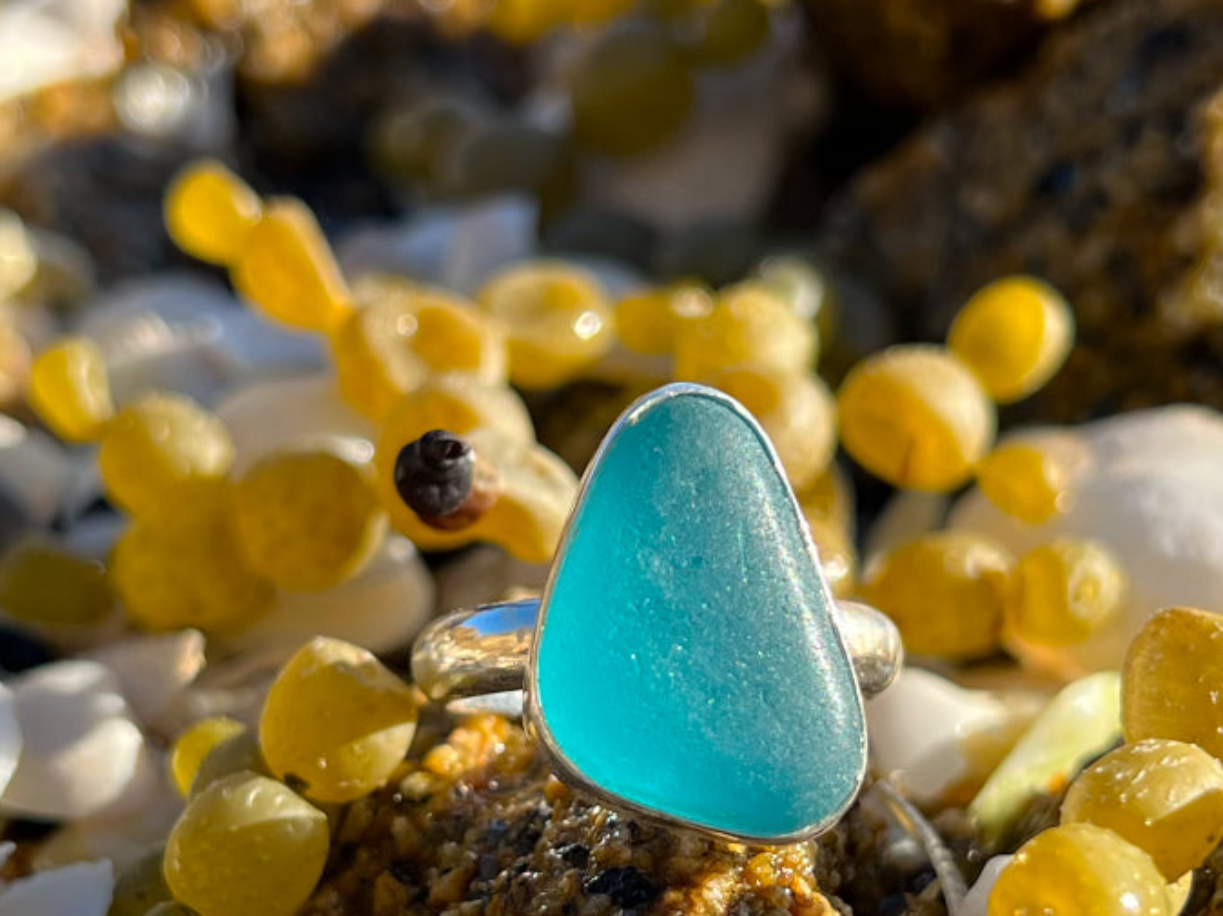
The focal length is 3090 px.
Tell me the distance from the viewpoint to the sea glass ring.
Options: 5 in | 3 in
5 in

